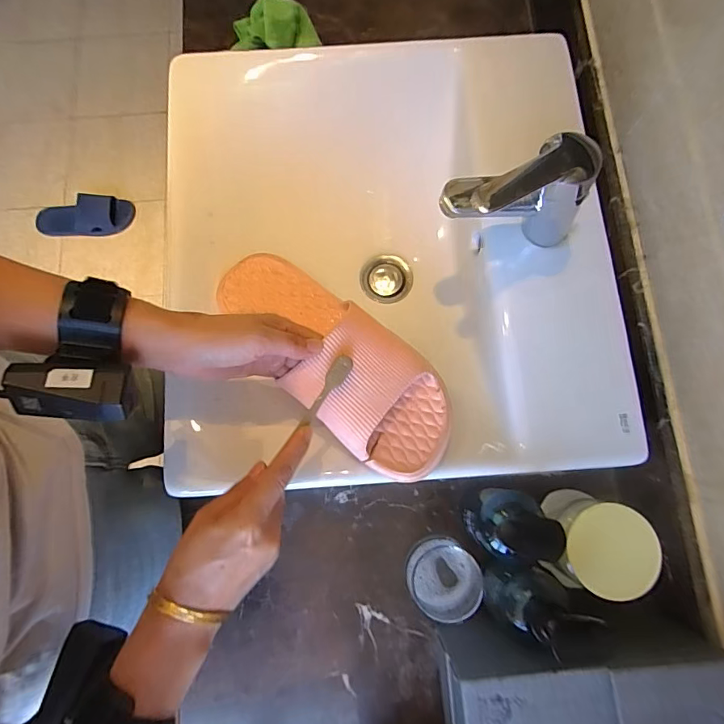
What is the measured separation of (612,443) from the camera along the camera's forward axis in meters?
0.407

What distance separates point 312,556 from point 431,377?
259 mm

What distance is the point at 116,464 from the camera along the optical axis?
429mm

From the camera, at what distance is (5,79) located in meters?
1.374

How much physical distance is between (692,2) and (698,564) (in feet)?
1.617

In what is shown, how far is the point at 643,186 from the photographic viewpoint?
0.468 m

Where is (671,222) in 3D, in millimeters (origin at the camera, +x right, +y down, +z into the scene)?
(297, -134, 437)

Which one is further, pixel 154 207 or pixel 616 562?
pixel 154 207

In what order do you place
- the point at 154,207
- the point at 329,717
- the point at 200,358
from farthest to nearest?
the point at 154,207 → the point at 329,717 → the point at 200,358

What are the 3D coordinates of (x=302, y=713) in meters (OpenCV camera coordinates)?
(-0.062, 0.369, 0.477)

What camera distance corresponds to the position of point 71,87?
53.86 inches

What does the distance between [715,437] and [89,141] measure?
5.309ft

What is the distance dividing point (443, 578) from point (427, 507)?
0.075m

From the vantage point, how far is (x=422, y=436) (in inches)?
15.42

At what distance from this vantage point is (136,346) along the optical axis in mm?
306

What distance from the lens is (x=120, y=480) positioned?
0.430 m

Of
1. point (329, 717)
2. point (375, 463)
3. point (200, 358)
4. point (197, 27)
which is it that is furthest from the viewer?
point (197, 27)

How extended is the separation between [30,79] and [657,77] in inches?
66.69

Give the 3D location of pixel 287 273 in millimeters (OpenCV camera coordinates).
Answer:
(-74, -87, 450)

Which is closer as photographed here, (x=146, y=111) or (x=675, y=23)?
(x=675, y=23)

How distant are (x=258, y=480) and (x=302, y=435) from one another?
0.142ft

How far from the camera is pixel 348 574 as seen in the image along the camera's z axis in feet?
1.667

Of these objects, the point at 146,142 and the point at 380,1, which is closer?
the point at 380,1
